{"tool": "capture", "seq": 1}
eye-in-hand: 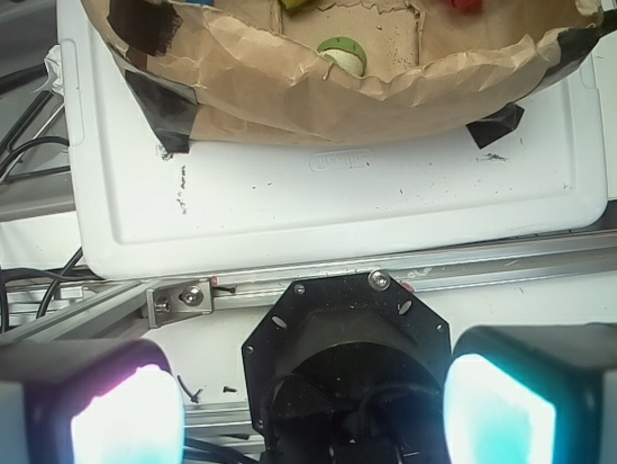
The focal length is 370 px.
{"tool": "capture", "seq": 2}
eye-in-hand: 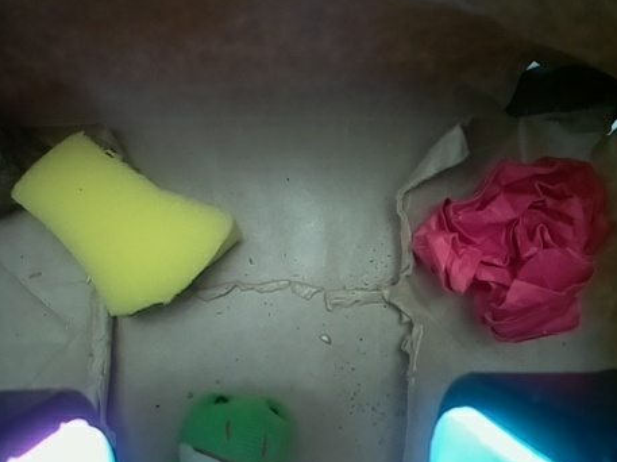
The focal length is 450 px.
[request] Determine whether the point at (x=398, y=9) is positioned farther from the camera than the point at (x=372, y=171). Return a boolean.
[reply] false
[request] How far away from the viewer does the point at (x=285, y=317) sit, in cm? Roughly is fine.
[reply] 16
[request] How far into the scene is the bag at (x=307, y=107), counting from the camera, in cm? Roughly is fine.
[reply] 17
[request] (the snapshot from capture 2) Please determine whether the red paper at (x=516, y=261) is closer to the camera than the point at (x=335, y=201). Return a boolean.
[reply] true
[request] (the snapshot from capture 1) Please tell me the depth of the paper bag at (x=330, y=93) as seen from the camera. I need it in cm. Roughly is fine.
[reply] 16
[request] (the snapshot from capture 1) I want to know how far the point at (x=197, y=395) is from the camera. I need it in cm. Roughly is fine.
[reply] 30
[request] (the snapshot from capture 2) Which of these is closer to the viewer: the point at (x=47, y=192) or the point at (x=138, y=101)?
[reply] point at (x=47, y=192)
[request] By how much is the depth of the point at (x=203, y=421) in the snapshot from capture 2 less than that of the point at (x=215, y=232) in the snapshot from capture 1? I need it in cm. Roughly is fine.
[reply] 17
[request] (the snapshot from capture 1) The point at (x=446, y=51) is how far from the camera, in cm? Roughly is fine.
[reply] 28
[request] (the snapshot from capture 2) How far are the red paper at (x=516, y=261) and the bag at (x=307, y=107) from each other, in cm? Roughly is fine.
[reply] 9
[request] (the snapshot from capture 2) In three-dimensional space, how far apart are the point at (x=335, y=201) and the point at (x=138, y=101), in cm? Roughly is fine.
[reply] 8
